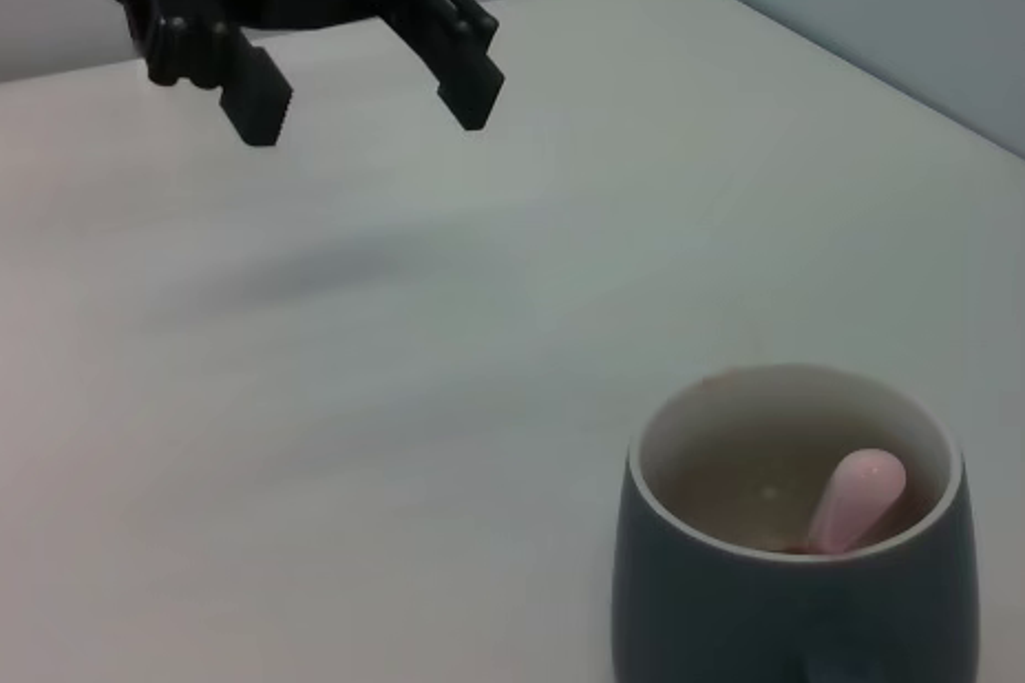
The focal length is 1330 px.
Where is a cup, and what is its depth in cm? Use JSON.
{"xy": [798, 591], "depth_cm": 28.7}
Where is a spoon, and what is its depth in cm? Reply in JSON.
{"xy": [856, 500], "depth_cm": 28.3}
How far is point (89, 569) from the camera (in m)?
0.419
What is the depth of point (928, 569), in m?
0.305
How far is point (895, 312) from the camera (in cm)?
54.0
